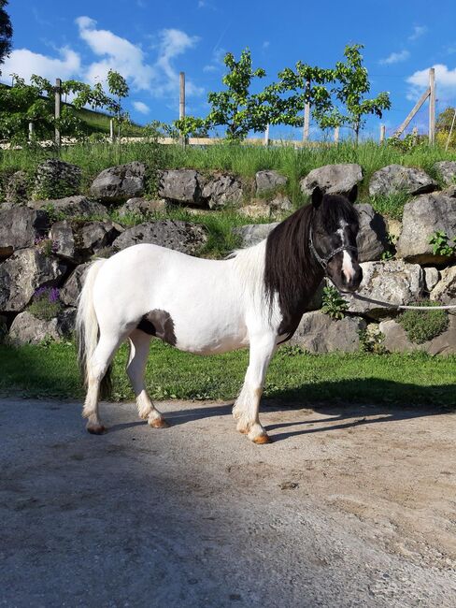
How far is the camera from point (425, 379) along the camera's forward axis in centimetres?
619

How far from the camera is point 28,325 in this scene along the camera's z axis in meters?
8.26

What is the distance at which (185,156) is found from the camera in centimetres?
1121

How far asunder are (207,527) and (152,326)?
201 centimetres

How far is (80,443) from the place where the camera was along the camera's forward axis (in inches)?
150

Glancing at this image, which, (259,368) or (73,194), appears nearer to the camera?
(259,368)

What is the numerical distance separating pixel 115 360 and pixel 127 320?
3090mm

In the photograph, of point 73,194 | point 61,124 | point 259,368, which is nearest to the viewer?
point 259,368

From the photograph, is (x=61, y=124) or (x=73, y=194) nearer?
(x=73, y=194)

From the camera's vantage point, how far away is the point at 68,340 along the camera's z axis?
317 inches

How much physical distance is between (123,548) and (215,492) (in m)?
0.83

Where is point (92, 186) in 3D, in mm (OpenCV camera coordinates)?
(-2775, -2410, 10273)

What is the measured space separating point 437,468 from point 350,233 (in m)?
1.75

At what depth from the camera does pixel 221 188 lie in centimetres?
1026

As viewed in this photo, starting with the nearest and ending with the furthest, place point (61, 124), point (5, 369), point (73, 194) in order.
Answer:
1. point (5, 369)
2. point (73, 194)
3. point (61, 124)

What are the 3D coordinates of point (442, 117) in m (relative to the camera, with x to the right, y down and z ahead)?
(13.08, -11.37, 30.50)

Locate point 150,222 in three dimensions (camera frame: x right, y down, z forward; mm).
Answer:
(-1381, -1464, 8953)

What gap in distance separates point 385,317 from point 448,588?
6.36 meters

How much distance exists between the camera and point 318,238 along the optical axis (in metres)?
3.75

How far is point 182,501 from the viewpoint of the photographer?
278 centimetres

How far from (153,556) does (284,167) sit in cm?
907

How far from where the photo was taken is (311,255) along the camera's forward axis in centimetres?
390

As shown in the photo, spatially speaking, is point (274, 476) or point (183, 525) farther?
point (274, 476)
